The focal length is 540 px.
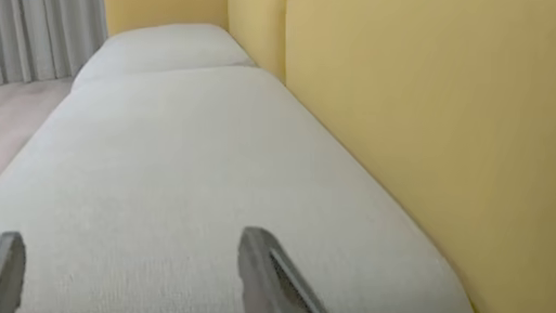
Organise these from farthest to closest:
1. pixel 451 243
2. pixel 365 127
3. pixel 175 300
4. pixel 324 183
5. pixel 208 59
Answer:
pixel 208 59, pixel 365 127, pixel 324 183, pixel 451 243, pixel 175 300

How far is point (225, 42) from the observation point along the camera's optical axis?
6.218 ft

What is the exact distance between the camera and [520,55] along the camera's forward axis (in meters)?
0.51

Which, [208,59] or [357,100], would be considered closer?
[357,100]

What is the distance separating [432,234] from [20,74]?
3321mm

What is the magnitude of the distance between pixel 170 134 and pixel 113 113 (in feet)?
0.70

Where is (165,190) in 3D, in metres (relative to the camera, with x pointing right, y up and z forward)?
(-0.130, -0.039, 0.622)

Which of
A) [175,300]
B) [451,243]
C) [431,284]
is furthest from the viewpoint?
[451,243]

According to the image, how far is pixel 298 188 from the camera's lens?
0.65 m

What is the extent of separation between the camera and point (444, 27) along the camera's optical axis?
0.63m

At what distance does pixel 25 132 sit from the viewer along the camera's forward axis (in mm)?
2174

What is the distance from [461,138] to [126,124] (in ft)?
1.72

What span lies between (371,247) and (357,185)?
0.15m

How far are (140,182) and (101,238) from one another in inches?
5.14

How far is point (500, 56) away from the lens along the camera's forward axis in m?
0.53

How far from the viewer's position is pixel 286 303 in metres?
0.09

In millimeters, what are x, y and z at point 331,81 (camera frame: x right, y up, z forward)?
(89, 133, 1042)

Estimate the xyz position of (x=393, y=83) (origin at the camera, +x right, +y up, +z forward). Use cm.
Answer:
(14.0, 9.0, 75.6)

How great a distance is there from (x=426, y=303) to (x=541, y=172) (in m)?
0.14

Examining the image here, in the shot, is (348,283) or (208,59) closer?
(348,283)

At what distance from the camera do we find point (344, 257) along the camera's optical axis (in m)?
0.52

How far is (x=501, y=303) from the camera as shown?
531 mm

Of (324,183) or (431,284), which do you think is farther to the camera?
(324,183)
